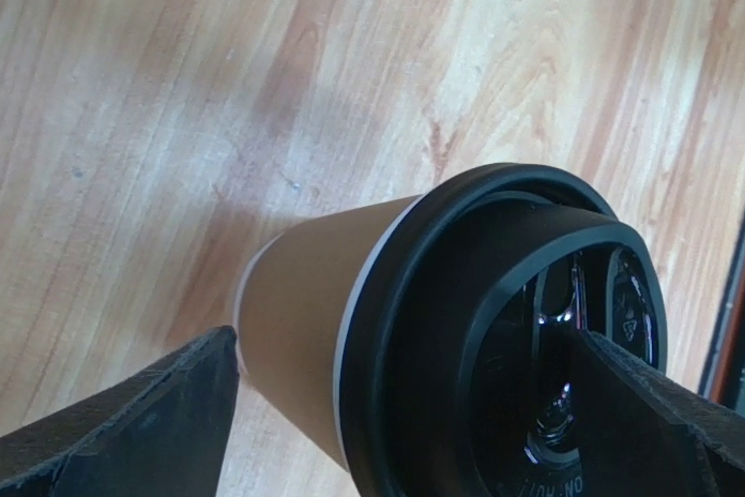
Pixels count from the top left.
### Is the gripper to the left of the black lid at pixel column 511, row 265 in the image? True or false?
true

